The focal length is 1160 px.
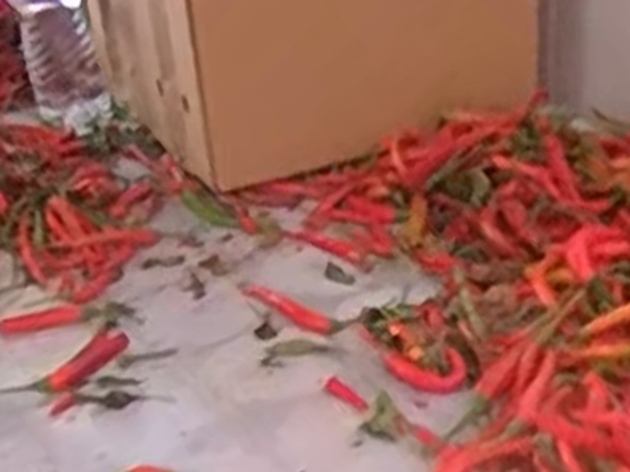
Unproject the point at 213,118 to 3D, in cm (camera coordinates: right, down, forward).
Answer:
(-7.2, -8.4, 82.8)

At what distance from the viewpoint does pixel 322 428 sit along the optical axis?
22.18 inches

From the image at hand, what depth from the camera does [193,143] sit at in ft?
2.695

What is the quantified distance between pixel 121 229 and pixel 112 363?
0.164 meters

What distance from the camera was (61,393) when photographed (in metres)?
0.604

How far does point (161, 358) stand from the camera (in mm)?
636

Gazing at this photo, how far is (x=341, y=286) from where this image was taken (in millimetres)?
706

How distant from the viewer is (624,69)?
34.54 inches

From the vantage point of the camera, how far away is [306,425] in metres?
0.567

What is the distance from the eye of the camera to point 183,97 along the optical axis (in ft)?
2.670

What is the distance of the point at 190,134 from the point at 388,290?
21.5 cm

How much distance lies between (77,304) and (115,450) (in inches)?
6.30

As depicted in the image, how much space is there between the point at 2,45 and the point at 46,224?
0.383 meters

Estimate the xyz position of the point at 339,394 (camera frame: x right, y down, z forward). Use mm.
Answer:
(12, 81, 586)

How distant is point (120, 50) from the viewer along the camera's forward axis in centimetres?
97.0

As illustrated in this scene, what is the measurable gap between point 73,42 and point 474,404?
1.862ft

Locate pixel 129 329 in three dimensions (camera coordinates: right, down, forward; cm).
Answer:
(-10.7, 5.4, 66.4)

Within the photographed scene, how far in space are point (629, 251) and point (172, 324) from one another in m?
0.261
